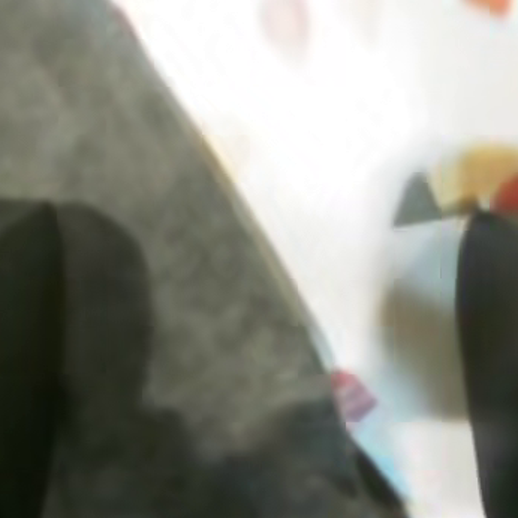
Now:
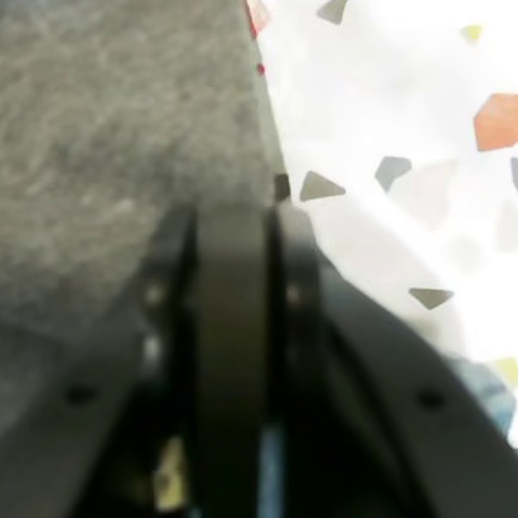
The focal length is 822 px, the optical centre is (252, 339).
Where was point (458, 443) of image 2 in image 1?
on the gripper
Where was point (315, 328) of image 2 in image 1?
on the gripper
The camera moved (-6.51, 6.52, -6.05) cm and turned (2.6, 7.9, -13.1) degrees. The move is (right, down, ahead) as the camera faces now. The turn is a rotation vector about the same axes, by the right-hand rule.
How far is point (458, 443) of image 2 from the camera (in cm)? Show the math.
Same point in image 1: it moves with the camera, so can't triangulate
Depth ≈ 7.8 cm
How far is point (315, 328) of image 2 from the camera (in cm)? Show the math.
Same point in image 1: it moves with the camera, so can't triangulate
Depth ≈ 9.5 cm
